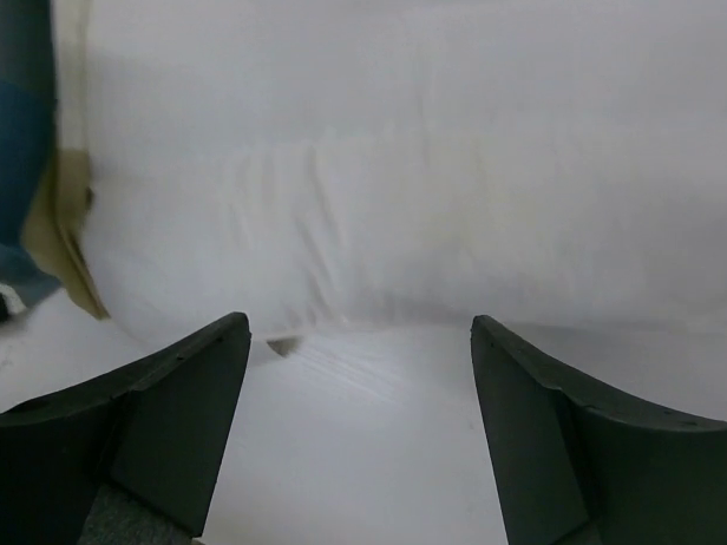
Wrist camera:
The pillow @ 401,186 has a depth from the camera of 25.2 cm.
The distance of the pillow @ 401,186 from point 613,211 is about 10.8 cm.
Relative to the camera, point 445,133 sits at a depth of 23.7 cm.
